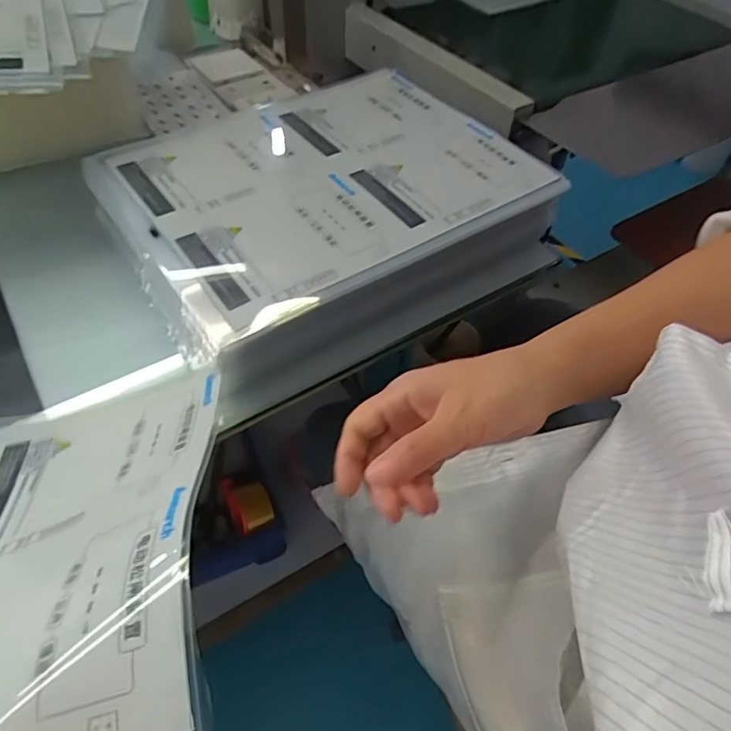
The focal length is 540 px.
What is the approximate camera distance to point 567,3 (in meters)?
1.277

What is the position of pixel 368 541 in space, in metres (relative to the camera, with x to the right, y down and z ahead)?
(0.003, 0.165, 0.505)

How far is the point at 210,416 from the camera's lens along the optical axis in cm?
37.7

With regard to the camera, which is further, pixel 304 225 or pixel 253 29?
pixel 253 29

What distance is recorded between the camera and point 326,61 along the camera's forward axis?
926 millimetres

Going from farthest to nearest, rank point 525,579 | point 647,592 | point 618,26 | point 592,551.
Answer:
point 618,26
point 525,579
point 592,551
point 647,592

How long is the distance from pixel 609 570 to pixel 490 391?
0.346 ft

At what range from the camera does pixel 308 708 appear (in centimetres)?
95.7

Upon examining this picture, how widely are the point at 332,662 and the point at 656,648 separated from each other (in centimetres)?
95.5

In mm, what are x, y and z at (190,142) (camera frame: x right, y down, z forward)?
(-184, -234, 570)

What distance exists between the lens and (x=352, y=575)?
1038mm

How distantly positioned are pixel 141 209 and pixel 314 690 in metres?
0.884

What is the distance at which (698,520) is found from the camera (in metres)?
0.208

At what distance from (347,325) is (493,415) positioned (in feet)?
0.717

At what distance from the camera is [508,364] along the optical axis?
12.28 inches

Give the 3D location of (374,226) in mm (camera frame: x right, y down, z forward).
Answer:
(8, -125, 493)

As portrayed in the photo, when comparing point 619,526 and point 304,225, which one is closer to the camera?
point 619,526

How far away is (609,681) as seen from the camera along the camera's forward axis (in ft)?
0.590

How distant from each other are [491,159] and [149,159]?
35.1 cm

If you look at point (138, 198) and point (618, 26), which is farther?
point (618, 26)

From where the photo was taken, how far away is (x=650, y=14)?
1232 mm

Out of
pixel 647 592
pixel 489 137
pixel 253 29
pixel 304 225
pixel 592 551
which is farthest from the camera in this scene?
pixel 253 29

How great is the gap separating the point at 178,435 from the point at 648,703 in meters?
0.300
